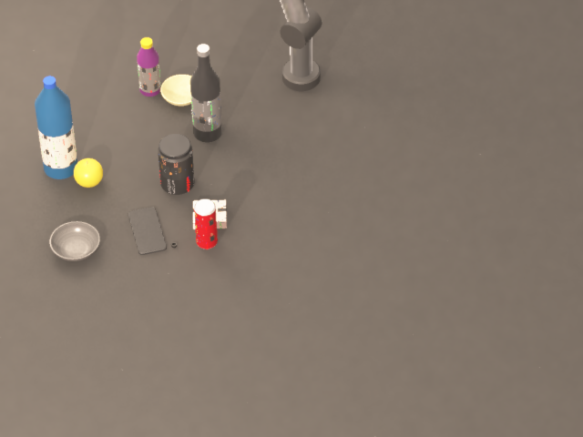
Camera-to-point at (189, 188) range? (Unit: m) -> 5.32
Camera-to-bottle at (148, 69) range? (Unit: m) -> 5.49
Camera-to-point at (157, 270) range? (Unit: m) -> 5.16
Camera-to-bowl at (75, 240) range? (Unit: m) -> 5.22
